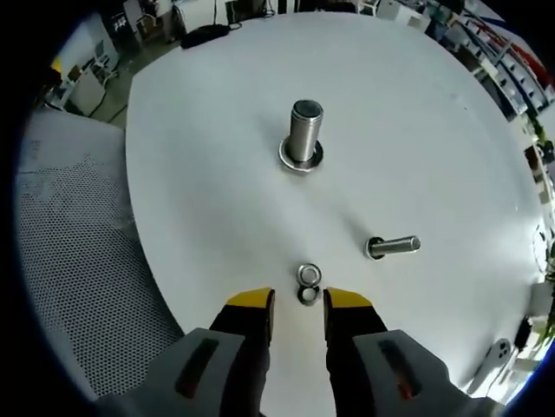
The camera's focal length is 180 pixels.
<question>Work out which of point x=388, y=85 and point x=357, y=254 is closer to the camera.</question>
<answer>point x=357, y=254</answer>
<question>Can you measure point x=422, y=309 to point x=297, y=165?</question>
<answer>18.7 cm</answer>
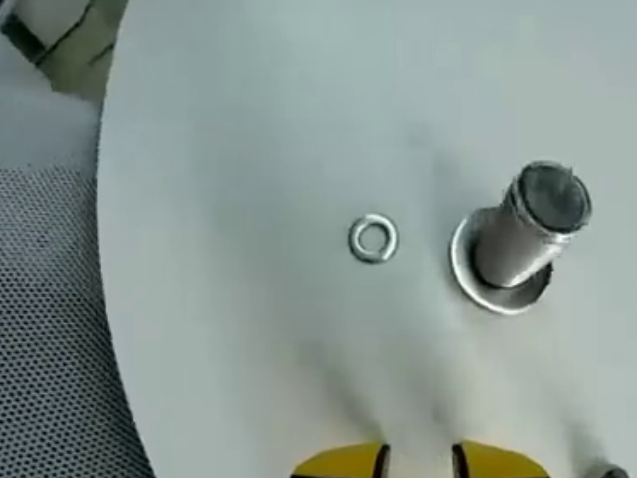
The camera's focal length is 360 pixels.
<question>Work out which of point x=420, y=87 and point x=620, y=299 is closer to the camera.</question>
<answer>point x=620, y=299</answer>
<question>Can you measure point x=349, y=458 to point x=526, y=183?</question>
<answer>8.2 cm</answer>
